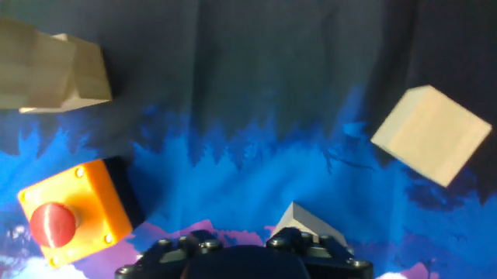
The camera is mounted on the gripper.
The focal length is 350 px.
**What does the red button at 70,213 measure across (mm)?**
40mm

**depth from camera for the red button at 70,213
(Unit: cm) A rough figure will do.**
29cm

